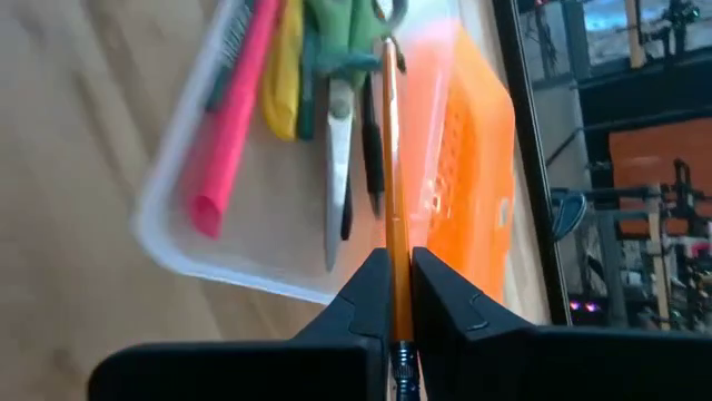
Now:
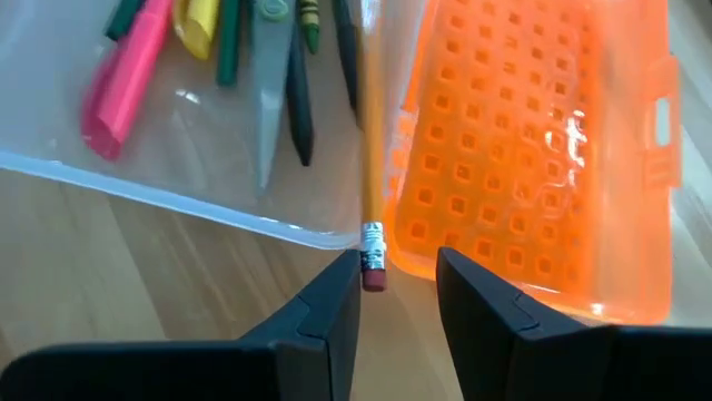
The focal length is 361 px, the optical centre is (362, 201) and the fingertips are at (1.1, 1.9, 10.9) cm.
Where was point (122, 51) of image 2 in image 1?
[221, 125]
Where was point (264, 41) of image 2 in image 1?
[334, 133]
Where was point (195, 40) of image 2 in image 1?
[285, 123]
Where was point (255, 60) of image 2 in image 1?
[328, 143]
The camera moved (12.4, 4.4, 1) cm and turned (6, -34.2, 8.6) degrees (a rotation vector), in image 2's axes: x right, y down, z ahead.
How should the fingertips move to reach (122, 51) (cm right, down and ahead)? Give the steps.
Same point in image 1: (221, 125)
Lens distortion: small
Without the rotation = (221, 125) rotated by (-6, 34.2, -8.6) degrees = (438, 172)
Parallax in x = 438 − 122 = 316 px
Pixels from centre = 438 − 362 = 76 px
Depth = (focal length × move right − pixels from centre × move ahead) / parallax = (361 × 12.4 − 76 × 1) / 316 = (4476.4 − 76) / 316 = 4400.4 / 316 = 13.9 cm
Right of the camera ≈ -9.4 cm
Down from the camera ≈ -5.9 cm
Offset = (right, down, depth) − fingertips = (-9.4, -5.9, 13.9) − (1.1, 1.9, 10.9) = (-10.5, -7.8, 3.0) cm
If I closed now, would that point be between the fingertips? no
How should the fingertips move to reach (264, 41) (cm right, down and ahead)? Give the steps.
Same point in image 1: (334, 133)
Lens distortion: small
Without the rotation = (334, 133) rotated by (-6, 34.2, -8.6) degrees = (557, 153)
Parallax in x = 557 − 264 = 293 px
Pixels from centre = 557 − 362 = 195 px
Depth = (focal length × move right − pixels from centre × move ahead) / parallax = (361 × 12.4 − 195 × 1) / 293 = (4476.4 − 195) / 293 = 4281.4 / 293 = 14.6 cm
Right of the camera = (x − centre x) × depth / focal length = (264 − 362) × 14.6 / 361 = -4.0 cm
Down from the camera = (y − centre y) × depth / focal length = (41 − 201) × 14.6 / 361 = -6.5 cm
Offset = (right, down, depth) − fingertips = (-4.0, -6.5, 14.6) − (1.1, 1.9, 10.9) = (-5.1, -8.4, 3.7) cm
If I closed now, would that point be between the fingertips? no
